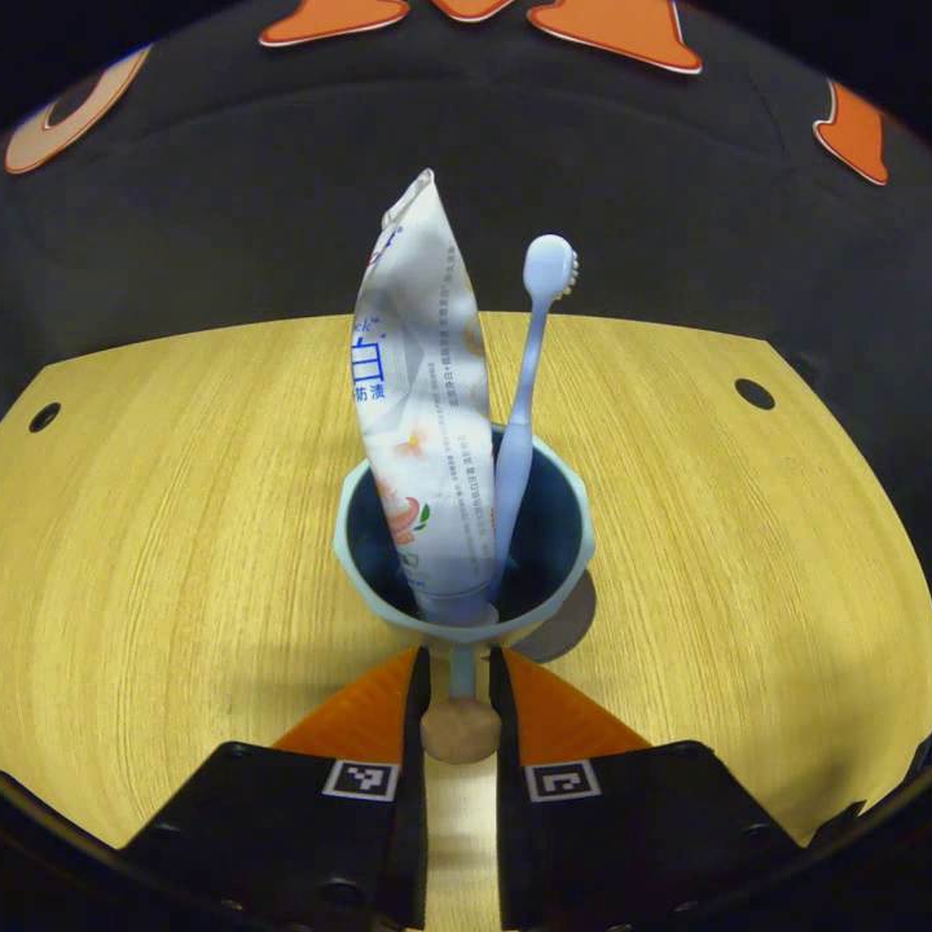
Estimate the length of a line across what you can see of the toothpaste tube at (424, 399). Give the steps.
Physical size ≈ 3.3 cm
Edges: (356, 406), (486, 394)
Apparent size = √((486 − 356)² + (406 − 394)²) = 131 px
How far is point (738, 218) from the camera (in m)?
0.305
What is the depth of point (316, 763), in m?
0.061
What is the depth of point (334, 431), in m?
0.316
